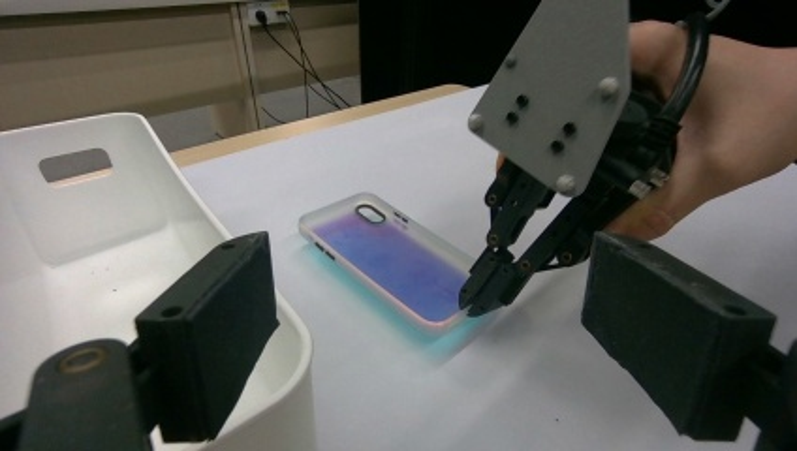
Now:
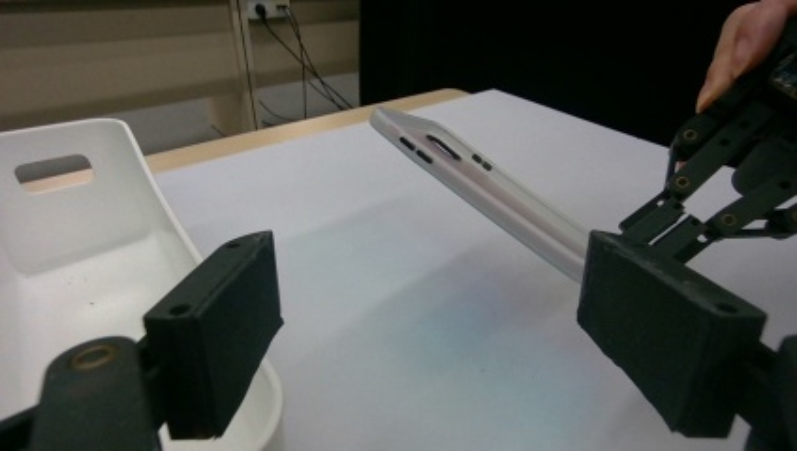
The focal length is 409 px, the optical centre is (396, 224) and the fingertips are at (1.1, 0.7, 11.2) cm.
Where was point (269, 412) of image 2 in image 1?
[297, 358]
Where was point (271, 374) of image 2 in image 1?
[297, 322]
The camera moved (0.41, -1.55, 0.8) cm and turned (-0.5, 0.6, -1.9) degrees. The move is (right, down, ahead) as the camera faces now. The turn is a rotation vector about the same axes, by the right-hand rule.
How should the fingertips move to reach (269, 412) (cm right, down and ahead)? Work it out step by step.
Same point in image 1: (297, 358)
Lens distortion: small
Corrected for the turn = (297, 358) rotated by (0.5, -0.6, 1.9) degrees = (288, 351)
Parallax in y = 351 - 412 = -61 px
Pixels from centre = 351 - 224 = 127 px
Depth = (focal length * move down - pixels from centre * move ahead) / parallax = (409 * (-1.55) - 127 * 0.8) / (-61) = (-633.95 - 101.6) / (-61) = -735.55 / (-61) = 12.1 cm
Right of the camera = (x - centre x) * depth / focal length = (269 - 396) * 12.1 / 409 = -3.8 cm
Down from the camera = (y - centre y) * depth / focal length = (412 - 224) * 12.1 / 409 = 5.6 cm
Offset = (right, down, depth) - fingertips = (-3.8, 5.6, 12.1) - (1.1, 0.7, 11.2) = (-4.9, 4.9, 0.9) cm
Would the fingertips close on that exact spot? no
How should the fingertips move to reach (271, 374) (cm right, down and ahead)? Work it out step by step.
Same point in image 1: (297, 322)
Lens distortion: small
Corrected for the turn = (297, 322) rotated by (0.5, -0.6, 1.9) degrees = (290, 315)
Parallax in y = 315 - 374 = -59 px
Pixels from centre = 315 - 224 = 91 px
Depth = (focal length * move down - pixels from centre * move ahead) / parallax = (409 * (-1.55) - 91 * 0.8) / (-59) = (-633.95 - 72.8) / (-59) = -706.75 / (-59) = 12.0 cm
Right of the camera = (x - centre x) * depth / focal length = (271 - 396) * 12.0 / 409 = -3.7 cm
Down from the camera = (y - centre y) * depth / focal length = (374 - 224) * 12.0 / 409 = 4.4 cm
Offset = (right, down, depth) - fingertips = (-3.7, 4.4, 12.0) - (1.1, 0.7, 11.2) = (-4.8, 3.7, 0.8) cm
Would the fingertips close on that exact spot? no
